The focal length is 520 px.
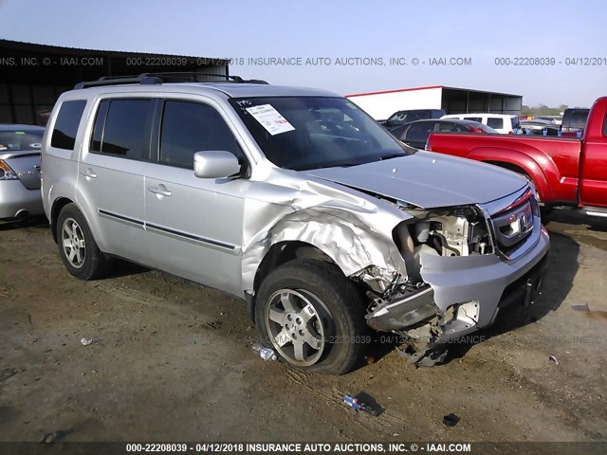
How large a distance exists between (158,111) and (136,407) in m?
2.27

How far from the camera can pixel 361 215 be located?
3.03 m

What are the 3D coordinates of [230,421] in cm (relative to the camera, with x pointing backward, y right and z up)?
(-297, -41, -110)

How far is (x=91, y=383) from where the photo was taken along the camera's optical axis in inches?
133

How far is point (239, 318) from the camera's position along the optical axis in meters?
4.36

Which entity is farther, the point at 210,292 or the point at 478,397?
the point at 210,292

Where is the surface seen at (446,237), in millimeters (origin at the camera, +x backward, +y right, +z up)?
(-3127, 852, -59)

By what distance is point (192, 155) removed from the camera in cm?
391

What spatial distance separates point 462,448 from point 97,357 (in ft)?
8.23

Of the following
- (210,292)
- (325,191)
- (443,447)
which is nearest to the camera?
(443,447)

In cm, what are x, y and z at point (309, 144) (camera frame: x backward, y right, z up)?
(-384, 5, 61)

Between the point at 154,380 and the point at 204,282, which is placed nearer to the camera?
the point at 154,380

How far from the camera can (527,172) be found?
661 cm

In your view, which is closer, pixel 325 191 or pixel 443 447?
pixel 443 447

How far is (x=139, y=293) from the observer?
496 cm

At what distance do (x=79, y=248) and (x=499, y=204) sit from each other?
3962 mm

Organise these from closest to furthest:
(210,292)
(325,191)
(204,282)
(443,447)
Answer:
(443,447) < (325,191) < (204,282) < (210,292)

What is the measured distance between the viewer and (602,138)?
6195 mm

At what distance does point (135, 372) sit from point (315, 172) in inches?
70.7

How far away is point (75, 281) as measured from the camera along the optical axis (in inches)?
210

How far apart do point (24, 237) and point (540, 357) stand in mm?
6678

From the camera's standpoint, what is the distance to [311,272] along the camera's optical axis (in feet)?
10.5

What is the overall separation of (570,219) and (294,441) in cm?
678
